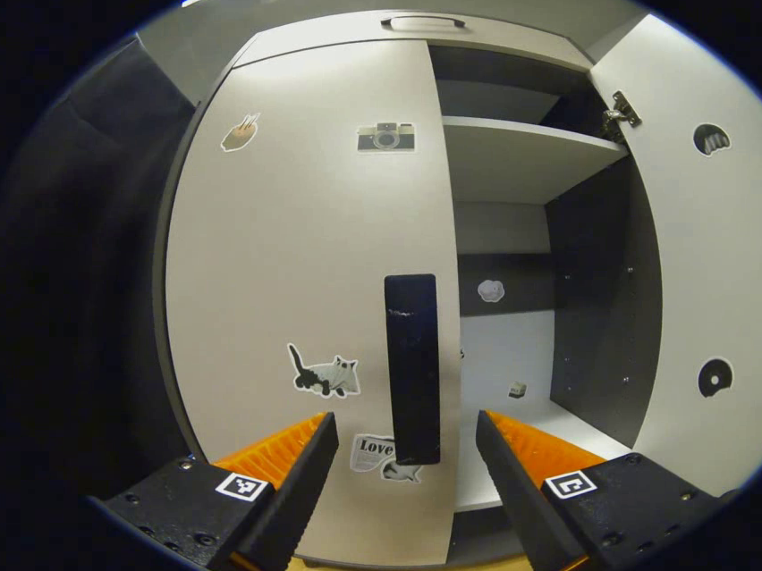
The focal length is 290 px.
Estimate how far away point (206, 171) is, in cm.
18.7
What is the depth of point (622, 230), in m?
0.271
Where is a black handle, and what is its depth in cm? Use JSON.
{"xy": [409, 289], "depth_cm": 15.7}
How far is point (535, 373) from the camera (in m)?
0.483
